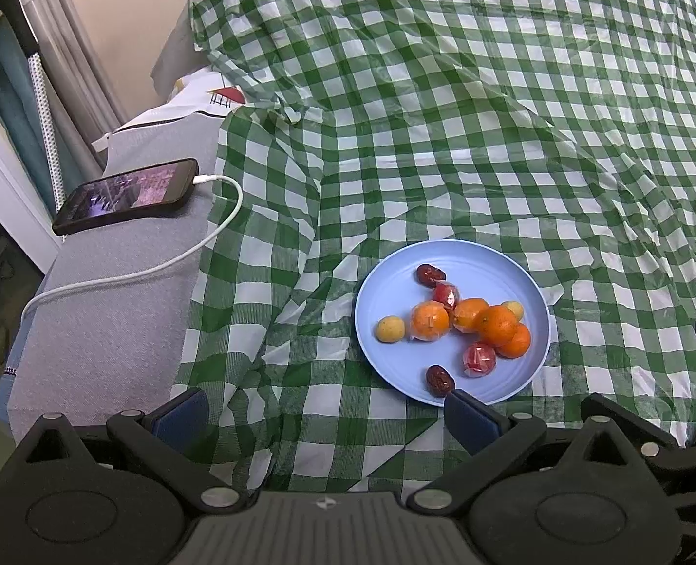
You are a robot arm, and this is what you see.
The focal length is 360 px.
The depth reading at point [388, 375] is three hundred ten millimetres.
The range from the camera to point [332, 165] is five hundred fifty-seven millimetres.
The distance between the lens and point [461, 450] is two hundred seventy-one millimetres.
